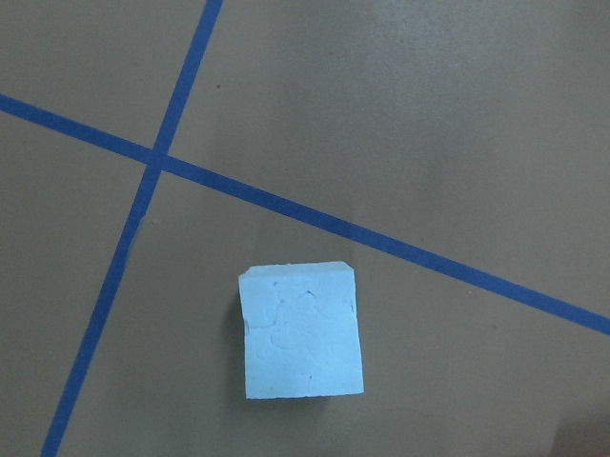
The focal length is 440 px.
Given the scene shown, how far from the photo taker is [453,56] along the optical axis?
27.4 cm

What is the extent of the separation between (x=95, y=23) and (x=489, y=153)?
258 millimetres

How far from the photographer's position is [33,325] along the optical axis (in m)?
0.28

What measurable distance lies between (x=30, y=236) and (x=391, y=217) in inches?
8.95

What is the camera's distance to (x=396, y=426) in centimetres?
27.9

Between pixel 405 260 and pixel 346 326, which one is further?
pixel 405 260

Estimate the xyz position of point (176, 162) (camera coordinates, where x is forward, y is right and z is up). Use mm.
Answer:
(276, -79, 41)

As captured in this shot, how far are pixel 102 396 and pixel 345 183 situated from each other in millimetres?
204

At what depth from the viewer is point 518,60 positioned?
0.27m

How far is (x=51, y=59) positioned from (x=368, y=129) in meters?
0.20

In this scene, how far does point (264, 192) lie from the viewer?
276 millimetres

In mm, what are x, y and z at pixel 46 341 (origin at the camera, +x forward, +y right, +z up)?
(278, -163, -72)

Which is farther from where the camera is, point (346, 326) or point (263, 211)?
point (263, 211)

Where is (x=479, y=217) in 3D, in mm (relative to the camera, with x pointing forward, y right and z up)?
(276, 110, 7)

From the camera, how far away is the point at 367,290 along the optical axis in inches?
10.91

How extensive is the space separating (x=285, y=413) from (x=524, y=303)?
0.17 metres

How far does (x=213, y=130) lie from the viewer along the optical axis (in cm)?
27.6

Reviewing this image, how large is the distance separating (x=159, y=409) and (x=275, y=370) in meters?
0.11

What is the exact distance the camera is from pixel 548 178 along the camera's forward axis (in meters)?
0.28

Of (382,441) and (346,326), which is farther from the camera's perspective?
(382,441)

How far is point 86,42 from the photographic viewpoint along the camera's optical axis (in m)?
0.28
